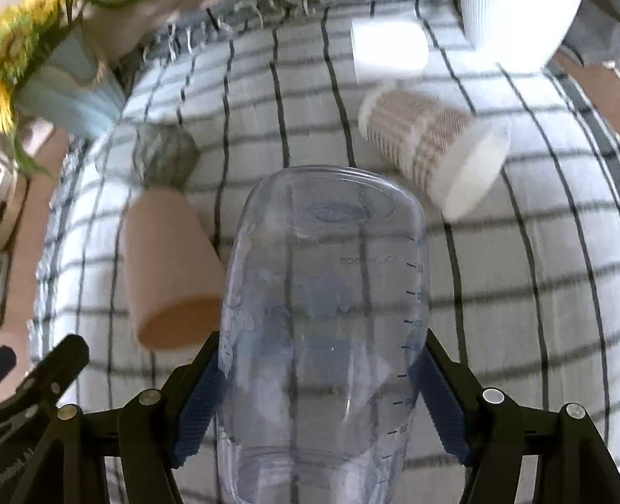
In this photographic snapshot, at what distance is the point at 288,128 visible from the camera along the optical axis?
266 millimetres

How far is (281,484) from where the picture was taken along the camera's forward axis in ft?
0.24

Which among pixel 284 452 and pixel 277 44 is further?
pixel 277 44

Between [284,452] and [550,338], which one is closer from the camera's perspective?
[284,452]

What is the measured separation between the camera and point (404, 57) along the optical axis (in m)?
0.22

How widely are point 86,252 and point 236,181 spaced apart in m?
0.20

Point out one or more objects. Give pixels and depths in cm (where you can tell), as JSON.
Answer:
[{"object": "clear cup", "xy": [321, 361]}, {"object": "checked cloth", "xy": [542, 270], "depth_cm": 17.4}]

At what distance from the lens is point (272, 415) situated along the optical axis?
8.0cm

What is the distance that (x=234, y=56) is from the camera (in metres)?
0.33

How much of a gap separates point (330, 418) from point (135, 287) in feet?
0.48

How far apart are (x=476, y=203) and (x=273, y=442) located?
0.668 ft

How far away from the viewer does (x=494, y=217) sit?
19.6cm

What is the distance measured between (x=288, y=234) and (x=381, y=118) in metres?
0.14

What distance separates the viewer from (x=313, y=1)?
0.32 meters

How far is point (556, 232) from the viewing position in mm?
179

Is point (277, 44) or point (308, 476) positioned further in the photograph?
point (277, 44)

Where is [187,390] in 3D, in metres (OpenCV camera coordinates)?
(-0.035, 0.039, 0.076)

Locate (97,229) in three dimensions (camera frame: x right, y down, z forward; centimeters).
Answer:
(-24.2, -2.6, 29.0)
